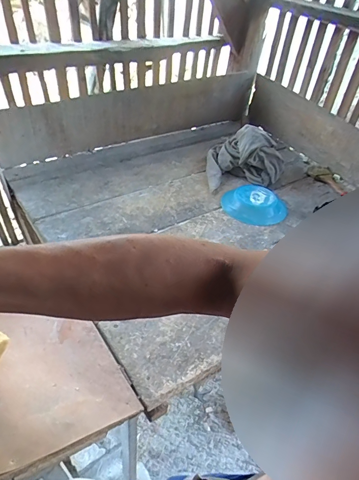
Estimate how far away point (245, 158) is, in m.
0.939
